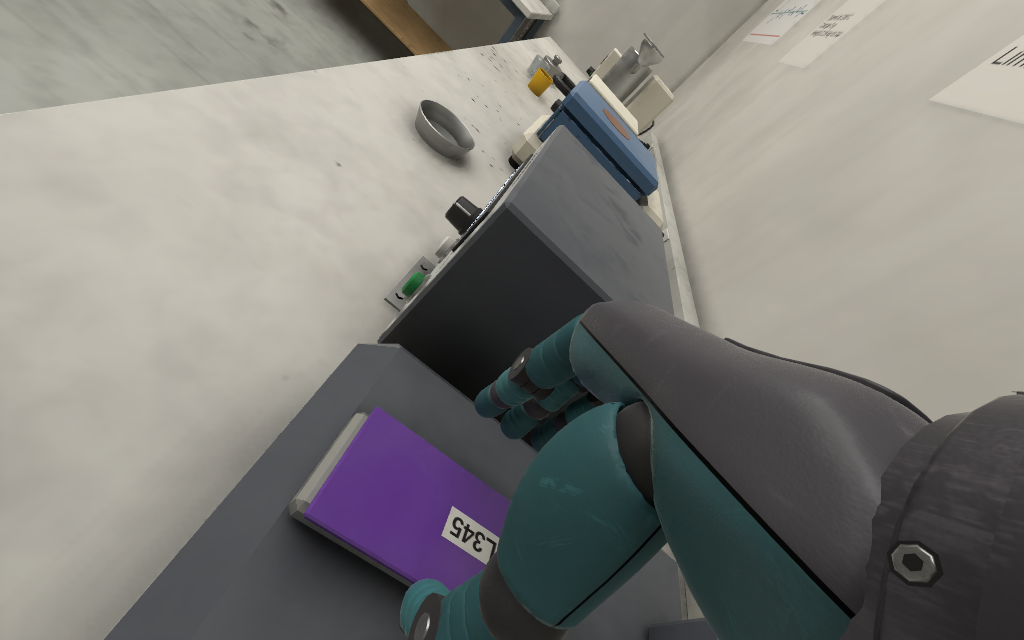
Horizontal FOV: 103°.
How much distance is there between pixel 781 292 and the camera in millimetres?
729

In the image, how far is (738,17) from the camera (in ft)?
8.171

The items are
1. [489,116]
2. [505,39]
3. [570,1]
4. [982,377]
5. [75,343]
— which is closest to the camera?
[75,343]

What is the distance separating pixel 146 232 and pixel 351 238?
157 millimetres

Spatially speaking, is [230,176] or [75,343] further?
[230,176]

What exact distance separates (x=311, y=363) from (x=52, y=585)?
163 millimetres

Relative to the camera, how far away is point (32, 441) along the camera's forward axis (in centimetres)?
19.8

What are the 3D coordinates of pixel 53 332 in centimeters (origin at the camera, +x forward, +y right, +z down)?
(22.4, -25.0, 0.7)

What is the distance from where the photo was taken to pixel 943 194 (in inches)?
23.87

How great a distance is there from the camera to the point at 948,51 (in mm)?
818

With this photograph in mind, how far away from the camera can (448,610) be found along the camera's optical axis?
10.4 cm

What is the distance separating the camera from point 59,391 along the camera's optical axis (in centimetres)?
21.3

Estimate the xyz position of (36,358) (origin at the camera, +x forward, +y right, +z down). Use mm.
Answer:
(214, -247, 20)

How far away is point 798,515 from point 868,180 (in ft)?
3.186

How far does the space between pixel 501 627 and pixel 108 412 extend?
0.254 meters

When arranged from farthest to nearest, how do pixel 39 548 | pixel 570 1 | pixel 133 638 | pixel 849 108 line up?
pixel 570 1, pixel 849 108, pixel 39 548, pixel 133 638

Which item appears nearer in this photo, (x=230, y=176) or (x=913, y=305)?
(x=230, y=176)

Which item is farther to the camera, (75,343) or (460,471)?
(75,343)

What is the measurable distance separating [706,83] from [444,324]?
2.550 metres

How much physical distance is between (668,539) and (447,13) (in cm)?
351.9

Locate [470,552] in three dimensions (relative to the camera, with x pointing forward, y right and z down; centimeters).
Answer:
(18.5, -1.9, 10.5)

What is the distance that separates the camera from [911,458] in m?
0.048

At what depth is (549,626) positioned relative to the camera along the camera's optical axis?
8.5cm
